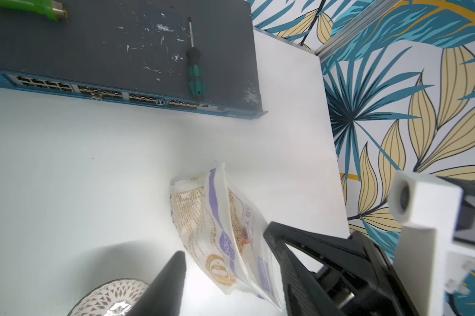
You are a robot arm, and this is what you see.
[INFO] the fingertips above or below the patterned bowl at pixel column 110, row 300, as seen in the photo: above
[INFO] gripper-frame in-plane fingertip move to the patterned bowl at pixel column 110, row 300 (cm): 17 left, 20 down
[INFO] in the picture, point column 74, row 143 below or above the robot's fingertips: above
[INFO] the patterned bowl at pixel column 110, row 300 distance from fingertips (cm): 27
